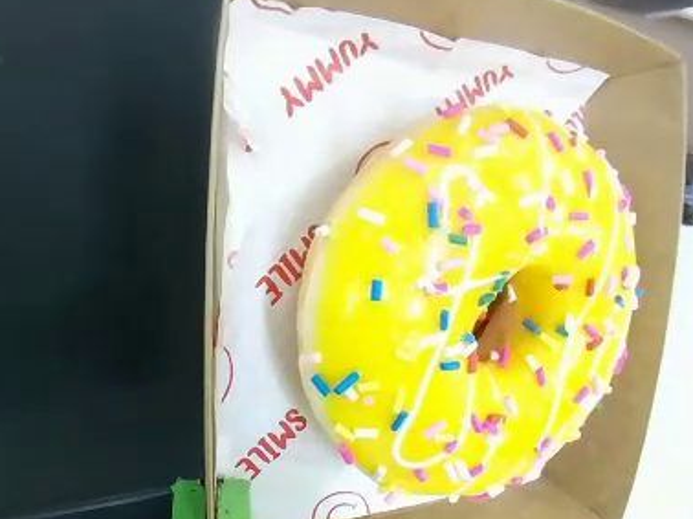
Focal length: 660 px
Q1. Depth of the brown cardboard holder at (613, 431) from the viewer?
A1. 18.2 cm

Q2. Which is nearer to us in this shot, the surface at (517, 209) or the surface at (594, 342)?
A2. the surface at (517, 209)

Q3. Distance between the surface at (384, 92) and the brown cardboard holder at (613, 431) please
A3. 11.9 cm

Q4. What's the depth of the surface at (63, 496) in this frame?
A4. 22.4 cm

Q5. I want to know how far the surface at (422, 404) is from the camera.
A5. 12.8 cm

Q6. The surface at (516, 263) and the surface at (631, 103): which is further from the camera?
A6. the surface at (631, 103)

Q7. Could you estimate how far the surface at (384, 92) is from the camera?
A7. 14.4 cm

